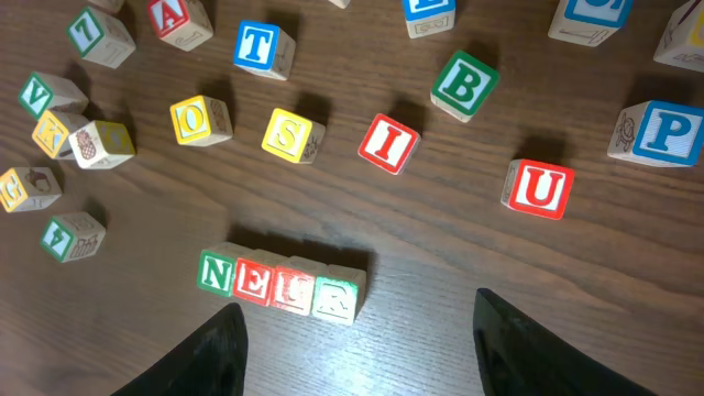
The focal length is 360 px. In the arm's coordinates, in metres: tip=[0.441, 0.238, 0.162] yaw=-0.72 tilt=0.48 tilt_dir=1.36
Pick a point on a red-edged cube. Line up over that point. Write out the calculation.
Red-edged cube: pixel (389, 143)
Where the gripper would land: (406, 241)
Offset right in the image ~ -0.008 m
Offset up in the image ~ 0.066 m
Image right, in the arm's axes = (cos(yaw), sin(yaw)) = (cos(-0.72), sin(-0.72)) = (0.752, -0.659)
Image up, in the arm's axes = (-sin(yaw), cos(yaw)) = (0.659, 0.752)
Move = offset right * image right + offset up * image up = -0.008 * (0.752, -0.659) + 0.066 * (0.659, 0.752) = (0.037, 0.055) m
Target = tip + move = (0.441, 0.238) + (0.037, 0.055) = (0.478, 0.293) m
Length of the move = sqrt(0.037**2 + 0.055**2) = 0.066 m
Lined up already (within 0.02 m)? 0.066 >= 0.02, so no
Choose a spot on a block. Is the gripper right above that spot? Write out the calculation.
Block: pixel (658, 132)
Where the gripper would land: (406, 241)
Offset right in the image ~ 0.136 m
Offset up in the image ~ 0.069 m
Image right, in the arm's axes = (cos(yaw), sin(yaw)) = (cos(-0.72), sin(-0.72)) = (0.752, -0.659)
Image up, in the arm's axes = (-sin(yaw), cos(yaw)) = (0.659, 0.752)
Move = offset right * image right + offset up * image up = 0.136 * (0.752, -0.659) + 0.069 * (0.659, 0.752) = (0.148, -0.038) m
Target = tip + move = (0.441, 0.238) + (0.148, -0.038) = (0.589, 0.200) m
Length of the move = sqrt(0.148**2 + (-0.038)**2) = 0.153 m
Lined up (within 0.02 m)? 0.153 >= 0.02, so no
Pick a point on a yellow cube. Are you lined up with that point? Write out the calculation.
Yellow cube: pixel (294, 135)
Where the gripper would land: (406, 241)
Offset right in the image ~ -0.072 m
Offset up in the image ~ 0.073 m
Image right, in the arm's axes = (cos(yaw), sin(yaw)) = (cos(-0.72), sin(-0.72)) = (0.752, -0.659)
Image up, in the arm's axes = (-sin(yaw), cos(yaw)) = (0.659, 0.752)
Move = offset right * image right + offset up * image up = -0.072 * (0.752, -0.659) + 0.073 * (0.659, 0.752) = (-0.006, 0.102) m
Target = tip + move = (0.441, 0.238) + (-0.006, 0.102) = (0.435, 0.340) m
Length of the move = sqrt((-0.006)**2 + 0.102**2) = 0.102 m
Lined up (within 0.02 m)? 0.102 >= 0.02, so no
